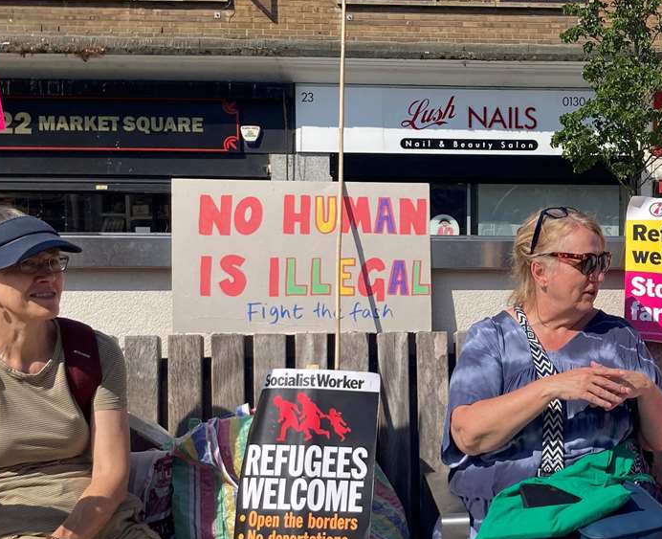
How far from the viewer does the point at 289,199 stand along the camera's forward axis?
151 inches

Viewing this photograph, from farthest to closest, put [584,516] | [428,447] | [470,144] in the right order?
[470,144], [428,447], [584,516]

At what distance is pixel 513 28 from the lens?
15123mm

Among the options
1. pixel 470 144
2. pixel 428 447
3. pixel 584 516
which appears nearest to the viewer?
pixel 584 516

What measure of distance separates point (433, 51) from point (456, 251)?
11.3 m

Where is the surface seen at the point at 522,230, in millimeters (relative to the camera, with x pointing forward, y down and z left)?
(3365, -122, -595)

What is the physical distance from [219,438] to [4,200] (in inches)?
508

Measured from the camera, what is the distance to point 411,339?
3674mm

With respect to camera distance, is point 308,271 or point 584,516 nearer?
point 584,516

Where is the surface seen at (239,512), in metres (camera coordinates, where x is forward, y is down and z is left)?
(3.06, 0.68, 0.26)

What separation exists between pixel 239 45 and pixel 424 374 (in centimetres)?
1189

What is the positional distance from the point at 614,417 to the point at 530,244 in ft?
1.91

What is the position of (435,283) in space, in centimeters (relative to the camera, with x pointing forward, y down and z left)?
(389, 5, -37)

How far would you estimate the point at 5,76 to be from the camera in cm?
1518

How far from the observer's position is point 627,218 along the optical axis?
3726mm

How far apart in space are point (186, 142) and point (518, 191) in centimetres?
461

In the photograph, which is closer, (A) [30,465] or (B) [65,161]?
(A) [30,465]

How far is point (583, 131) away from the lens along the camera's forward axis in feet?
42.4

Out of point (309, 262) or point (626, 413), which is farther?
point (309, 262)

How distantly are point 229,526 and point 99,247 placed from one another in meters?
1.07

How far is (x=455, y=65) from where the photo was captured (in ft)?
48.1

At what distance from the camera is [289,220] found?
12.6 ft

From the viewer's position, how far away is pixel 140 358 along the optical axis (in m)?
3.59
